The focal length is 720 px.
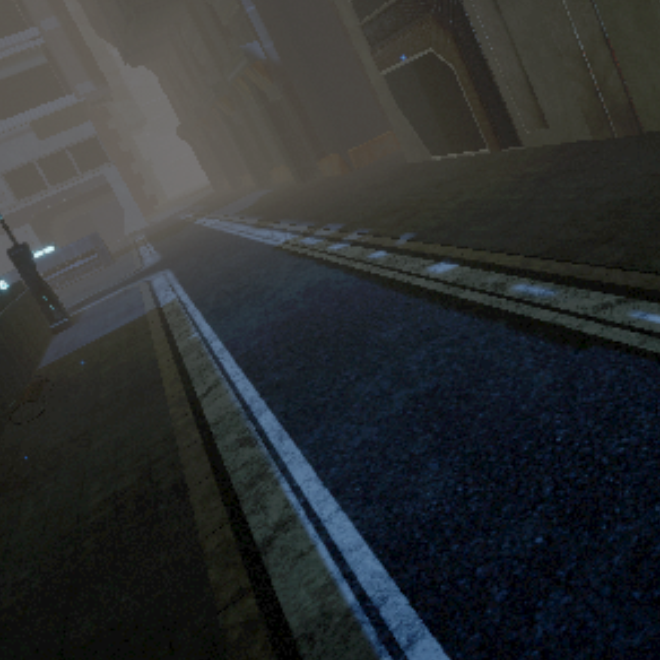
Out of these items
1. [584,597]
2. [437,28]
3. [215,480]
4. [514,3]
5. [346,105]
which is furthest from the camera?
[346,105]

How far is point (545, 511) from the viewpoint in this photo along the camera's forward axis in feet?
15.9

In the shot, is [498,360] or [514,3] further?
[514,3]

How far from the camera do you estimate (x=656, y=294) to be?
6780mm

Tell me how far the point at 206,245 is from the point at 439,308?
21.9m

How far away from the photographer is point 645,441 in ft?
16.1

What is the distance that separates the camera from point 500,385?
6751mm

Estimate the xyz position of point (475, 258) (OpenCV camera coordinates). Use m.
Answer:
(2.21, -1.09, 10.71)

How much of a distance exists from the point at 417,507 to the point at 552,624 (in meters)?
1.79

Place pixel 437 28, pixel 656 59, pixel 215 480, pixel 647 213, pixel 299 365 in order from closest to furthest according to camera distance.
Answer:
pixel 215 480
pixel 647 213
pixel 299 365
pixel 656 59
pixel 437 28

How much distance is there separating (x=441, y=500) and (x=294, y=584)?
1202mm

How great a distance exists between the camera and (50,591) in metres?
7.75

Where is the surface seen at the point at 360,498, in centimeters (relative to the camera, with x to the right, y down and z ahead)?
(29, 135, 627)

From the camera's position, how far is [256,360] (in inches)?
453

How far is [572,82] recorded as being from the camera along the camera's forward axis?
45.5 feet

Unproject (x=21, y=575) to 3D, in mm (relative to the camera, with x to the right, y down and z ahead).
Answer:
(-3003, 2379, 8463)

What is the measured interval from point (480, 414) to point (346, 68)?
1062 inches

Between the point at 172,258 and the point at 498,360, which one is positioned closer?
the point at 498,360

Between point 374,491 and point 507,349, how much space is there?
2132mm

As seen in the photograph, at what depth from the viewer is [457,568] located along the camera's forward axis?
485cm

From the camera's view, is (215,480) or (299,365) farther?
(299,365)

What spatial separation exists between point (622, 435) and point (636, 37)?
946 centimetres

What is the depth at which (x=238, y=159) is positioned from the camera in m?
56.0
